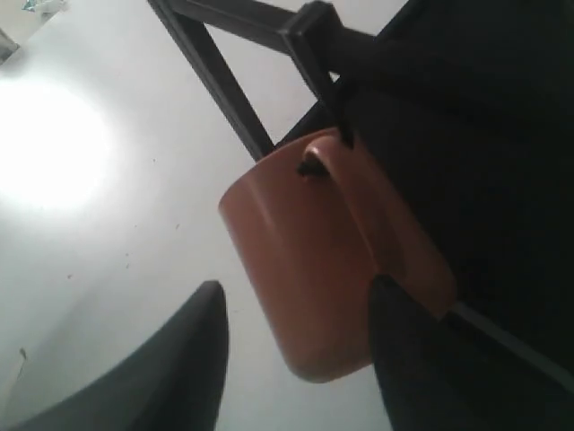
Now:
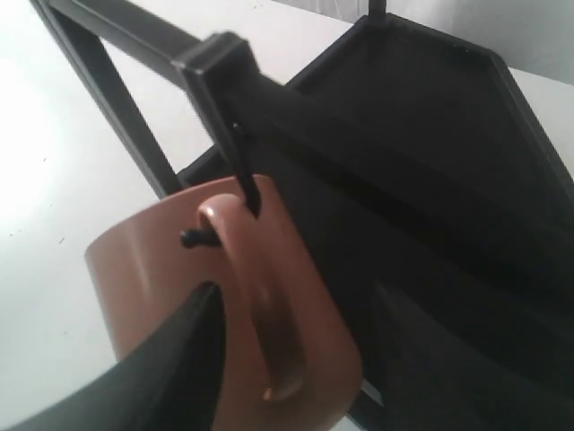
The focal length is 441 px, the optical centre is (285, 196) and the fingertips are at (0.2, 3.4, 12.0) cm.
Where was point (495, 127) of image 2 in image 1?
out of view
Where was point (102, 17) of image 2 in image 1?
[216, 9]
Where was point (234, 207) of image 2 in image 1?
[333, 143]
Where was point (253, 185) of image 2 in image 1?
[347, 124]
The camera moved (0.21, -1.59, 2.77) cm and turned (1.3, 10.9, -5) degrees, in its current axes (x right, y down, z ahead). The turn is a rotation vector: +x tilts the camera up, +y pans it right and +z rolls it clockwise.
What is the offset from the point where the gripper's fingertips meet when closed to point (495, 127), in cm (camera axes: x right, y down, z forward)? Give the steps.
In image 1: out of view, so can't triangulate
Depth by eye ≈ 28.1 cm
Right of the camera ≈ 13.2 cm
Down from the camera ≈ -4.4 cm
From the fingertips = (right, down, depth) - fingertips = (13.2, -4.4, 28.1) - (0.2, 3.4, 12.0) = (13.0, -7.8, 16.1) cm
Would closing now pinch that exact spot? no
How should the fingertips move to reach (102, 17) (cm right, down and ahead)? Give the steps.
In image 1: (216, 9)
Lens distortion: small
Without the rotation = (216, 9) rotated by (-1.3, -10.9, 5) degrees = (145, 3)
Shift in x = 145 - 102 = 43 px
Pixels from centre = 145 - 285 = -140 px
Depth = (focal length * move right - pixels from centre * move ahead) / shift = (441 * 0.21 - (-140) * 2.77) / 43 = (92.61 - (-387.8)) / 43 = 480.41 / 43 = 11.2 cm
Right of the camera = (x - centre x) * depth / focal length = (102 - 285) * 11.2 / 441 = -4.6 cm
Down from the camera = (y - centre y) * depth / focal length = (17 - 196) * 11.2 / 441 = -4.5 cm
From the fingertips = (right, down, depth) - fingertips = (-4.6, -4.5, 11.2) - (0.2, 3.4, 12.0) = (-4.8, -7.9, -0.8) cm
Would closing now pinch that exact spot? no
